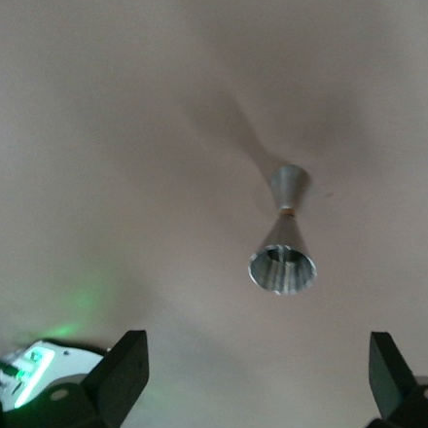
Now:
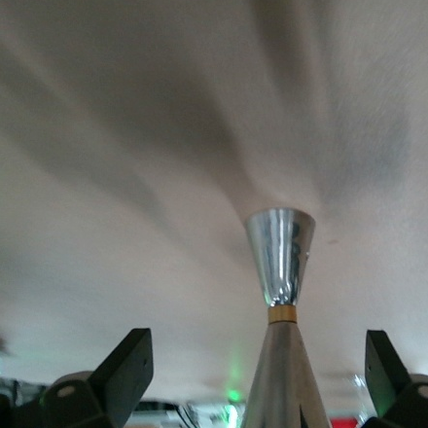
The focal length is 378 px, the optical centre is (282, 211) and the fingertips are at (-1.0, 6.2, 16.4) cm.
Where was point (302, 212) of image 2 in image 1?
[301, 168]
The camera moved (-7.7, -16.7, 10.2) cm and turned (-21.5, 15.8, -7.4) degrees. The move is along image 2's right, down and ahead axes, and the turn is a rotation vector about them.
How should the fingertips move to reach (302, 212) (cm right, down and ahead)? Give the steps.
In image 1: (301, 168)
Lens distortion: small
Without the rotation = (301, 168) rotated by (21.5, -15.8, 7.4) degrees = (207, 2)
Shift in y = 2 − 212 = -210 px
Pixels from centre = 2 − 211 = -209 px
Depth = (focal length × move down − pixels from centre × move ahead) ÷ shift = (378 × (-16.7) − (-209) × 10.2) ÷ (-210) = (-6312.6 − (-2131.8)) ÷ (-210) = -4180.8 ÷ (-210) = 19.9 cm
Right of the camera = (x − centre x) × depth ÷ focal length = (302 − 282) × 19.9 ÷ 378 = 1.1 cm
Down from the camera = (y − centre y) × depth ÷ focal length = (212 − 211) × 19.9 ÷ 378 = 0.1 cm
From the fingertips = (right, down, depth) − fingertips = (1.1, 0.1, 19.9) − (-1.0, 6.2, 16.4) = (2.1, -6.1, 3.5) cm
Between the fingers? no
